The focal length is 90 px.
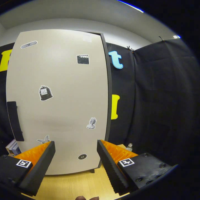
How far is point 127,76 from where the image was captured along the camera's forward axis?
3.623ft

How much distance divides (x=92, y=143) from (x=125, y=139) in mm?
1012

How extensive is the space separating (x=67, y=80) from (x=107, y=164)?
0.274 m

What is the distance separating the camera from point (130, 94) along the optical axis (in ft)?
3.720

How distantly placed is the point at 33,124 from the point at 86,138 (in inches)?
8.25

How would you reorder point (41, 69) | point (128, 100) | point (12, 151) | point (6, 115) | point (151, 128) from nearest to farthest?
1. point (41, 69)
2. point (12, 151)
3. point (6, 115)
4. point (151, 128)
5. point (128, 100)

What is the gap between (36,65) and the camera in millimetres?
210

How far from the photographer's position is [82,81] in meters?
0.301

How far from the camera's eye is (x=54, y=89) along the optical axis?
249 millimetres

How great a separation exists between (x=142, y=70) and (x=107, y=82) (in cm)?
96.3

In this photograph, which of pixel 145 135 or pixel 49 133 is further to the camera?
pixel 145 135

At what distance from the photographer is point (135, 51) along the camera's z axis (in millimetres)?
1100

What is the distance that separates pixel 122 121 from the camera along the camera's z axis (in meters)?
1.096

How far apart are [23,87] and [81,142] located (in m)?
0.305

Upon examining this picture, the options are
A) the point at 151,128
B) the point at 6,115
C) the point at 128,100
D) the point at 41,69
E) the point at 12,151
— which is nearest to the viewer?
the point at 41,69

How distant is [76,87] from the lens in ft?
0.952

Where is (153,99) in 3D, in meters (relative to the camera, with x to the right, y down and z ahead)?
(0.631, -0.016, 0.923)

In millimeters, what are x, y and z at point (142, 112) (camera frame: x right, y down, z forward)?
(544, 169, 1056)

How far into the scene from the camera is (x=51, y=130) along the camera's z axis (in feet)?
0.816

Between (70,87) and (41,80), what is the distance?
0.098 meters

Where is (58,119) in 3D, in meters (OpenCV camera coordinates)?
(-0.130, 0.071, 0.261)

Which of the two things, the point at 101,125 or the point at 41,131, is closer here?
the point at 41,131

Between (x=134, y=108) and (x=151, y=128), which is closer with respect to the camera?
(x=151, y=128)
